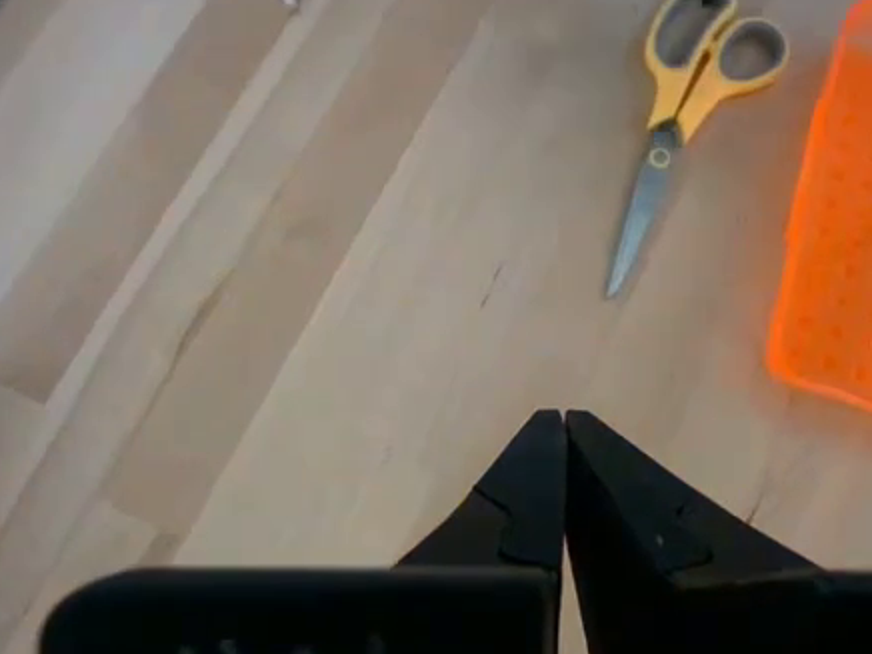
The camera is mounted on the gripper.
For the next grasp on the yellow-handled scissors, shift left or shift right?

right

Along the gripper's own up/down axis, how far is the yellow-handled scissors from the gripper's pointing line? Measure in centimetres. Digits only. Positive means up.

8.3

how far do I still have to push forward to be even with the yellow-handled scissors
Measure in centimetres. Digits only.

29.5

